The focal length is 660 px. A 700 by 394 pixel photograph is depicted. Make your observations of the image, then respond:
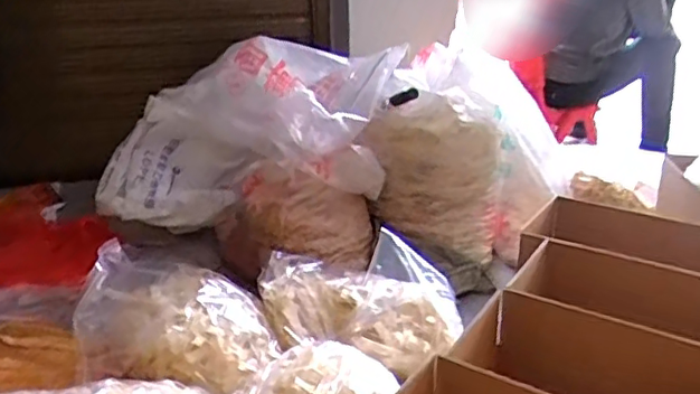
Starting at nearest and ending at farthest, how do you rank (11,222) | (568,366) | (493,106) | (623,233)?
(568,366)
(623,233)
(493,106)
(11,222)

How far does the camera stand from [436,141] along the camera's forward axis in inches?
63.80

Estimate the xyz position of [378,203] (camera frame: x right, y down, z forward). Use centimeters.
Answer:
(7.3, 1.6, 167.9)

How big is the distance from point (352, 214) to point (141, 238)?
59.6 cm

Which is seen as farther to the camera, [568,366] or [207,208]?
[207,208]

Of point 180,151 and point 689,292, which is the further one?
point 180,151

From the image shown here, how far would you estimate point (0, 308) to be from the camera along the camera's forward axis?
147.8 centimetres

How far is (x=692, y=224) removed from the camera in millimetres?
1205

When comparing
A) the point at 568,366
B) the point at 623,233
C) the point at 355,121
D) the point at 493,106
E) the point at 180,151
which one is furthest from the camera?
the point at 180,151

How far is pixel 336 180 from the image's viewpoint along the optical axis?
164.1cm

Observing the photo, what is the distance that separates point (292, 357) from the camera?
1131 millimetres

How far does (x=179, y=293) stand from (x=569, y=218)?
0.74 m

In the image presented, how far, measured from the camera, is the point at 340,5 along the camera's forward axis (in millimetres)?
2402

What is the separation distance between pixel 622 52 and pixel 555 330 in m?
1.43

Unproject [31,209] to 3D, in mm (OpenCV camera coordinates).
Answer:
(-1029, 42, 2132)

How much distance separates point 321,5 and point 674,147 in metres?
1.40

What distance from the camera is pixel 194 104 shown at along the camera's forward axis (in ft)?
5.72

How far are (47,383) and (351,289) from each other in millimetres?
590

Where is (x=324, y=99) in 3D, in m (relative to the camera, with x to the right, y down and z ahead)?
(-0.065, -0.252, 1.700)

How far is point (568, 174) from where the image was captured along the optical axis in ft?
6.61

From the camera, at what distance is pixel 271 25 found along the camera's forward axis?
108.48 inches

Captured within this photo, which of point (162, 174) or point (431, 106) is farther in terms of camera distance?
point (162, 174)

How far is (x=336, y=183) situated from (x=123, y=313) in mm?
611
